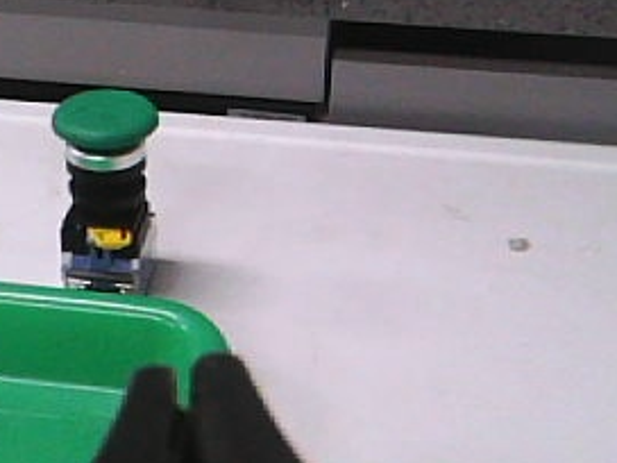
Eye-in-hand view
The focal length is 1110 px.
Input: Looking at this photo, what's the depth of the green button at (105, 189)?
Output: about 39 cm
Input: Looking at this photo, what's the depth of point (441, 166)?
Output: about 52 cm
Input: Looking at this photo, what's the depth of point (586, 364)?
Output: about 41 cm
Input: Looking at this photo, what's the depth of point (423, 187)?
Output: about 51 cm
Input: Looking at this photo, what's the depth of point (545, 234)?
Output: about 48 cm
Input: Looking at this photo, what's the depth of point (593, 327)?
Output: about 43 cm
